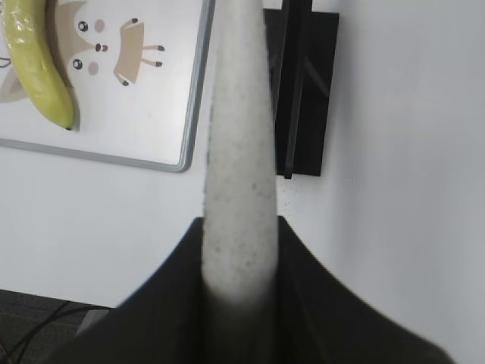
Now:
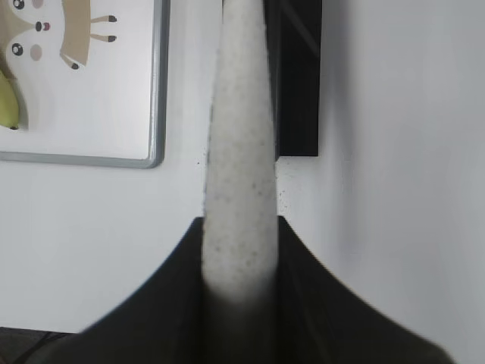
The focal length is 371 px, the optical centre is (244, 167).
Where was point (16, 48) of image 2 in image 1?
[76, 63]
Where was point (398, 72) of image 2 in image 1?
[391, 113]
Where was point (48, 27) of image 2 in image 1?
[106, 49]
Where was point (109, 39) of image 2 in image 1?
[156, 64]
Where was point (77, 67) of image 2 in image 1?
[127, 84]
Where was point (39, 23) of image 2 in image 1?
[98, 44]
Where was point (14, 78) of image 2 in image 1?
[72, 87]
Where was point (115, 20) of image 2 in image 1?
[163, 49]
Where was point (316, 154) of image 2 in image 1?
[319, 173]
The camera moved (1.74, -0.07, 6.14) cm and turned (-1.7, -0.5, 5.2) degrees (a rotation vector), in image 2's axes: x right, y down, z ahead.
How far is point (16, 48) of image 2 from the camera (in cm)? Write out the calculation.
Match in image 1: (76, 63)
Lens distortion: small
Corrected for the turn = (76, 63) rotated by (1.7, 0.5, -5.2) degrees = (69, 67)
Disparity in x = 69 − 16 = 53 px
Pixels from centre = 69 − 244 = -175 px
Depth = (focal length × move right − pixels from centre × move ahead) ÷ disparity = (371 × 1.74 − (-175) × 6.14) ÷ 53 = (645.54 − (-1074.5)) ÷ 53 = 1720.04 ÷ 53 = 32.5 cm
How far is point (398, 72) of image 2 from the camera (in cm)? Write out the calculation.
Match in image 1: (391, 113)
Lens distortion: small
Corrected for the turn = (391, 113) rotated by (1.7, 0.5, -5.2) degrees = (389, 88)
Disparity in y = 88 − 72 = 16 px
Pixels from centre = 88 − 167 = -79 px
Depth = (focal length × move down − pixels from centre × move ahead) ÷ disparity = (371 × (-0.07) − (-79) × 6.14) ÷ 16 = (-25.97 − (-485.06)) ÷ 16 = 459.09 ÷ 16 = 28.7 cm
